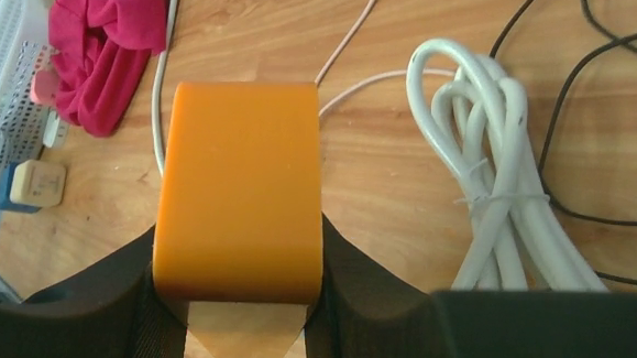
Prompt: Does aligning the hand with the red cloth near <108, 12> involve moving right? Reply YES or NO.
Response: NO

Prompt: What's the approach distance from the fingertips to the red cloth near <108, 12>? Use a full sentence.
Response: Looking down the gripper's axis, the fingertips are behind the red cloth near <108, 12> by 35.3cm.

